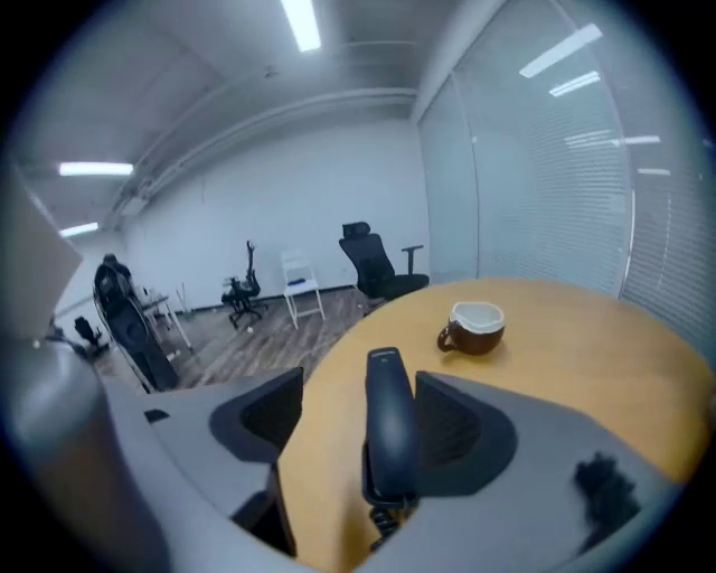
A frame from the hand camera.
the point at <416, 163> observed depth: 7 ft
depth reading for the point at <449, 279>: 6 ft
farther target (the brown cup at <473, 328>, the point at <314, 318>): The point at <314, 318>
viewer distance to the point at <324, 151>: 7 ft
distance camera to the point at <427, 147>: 5 ft
